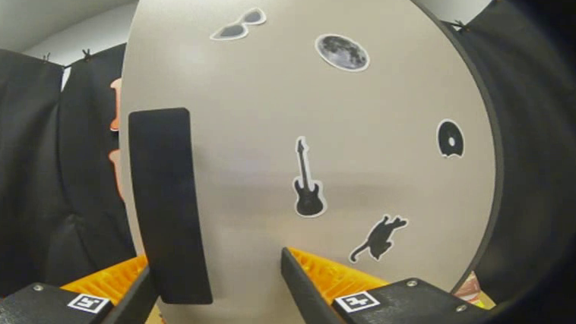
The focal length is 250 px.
What is the distance between the camera and pixel (77, 130)?
Answer: 653 mm
What is the distance between the camera and pixel (75, 207)?
Answer: 625 mm
What is the distance between the camera and pixel (28, 74)?
Answer: 537 mm
What is the distance between the camera and pixel (60, 224)?
Answer: 587 mm
What is the distance between the camera and pixel (61, 221)?
Answer: 591 mm
What is the distance between the camera and pixel (52, 243)?
Answer: 564 mm
Give the depth of pixel (77, 210) relative to the camera.
Answer: 628 mm
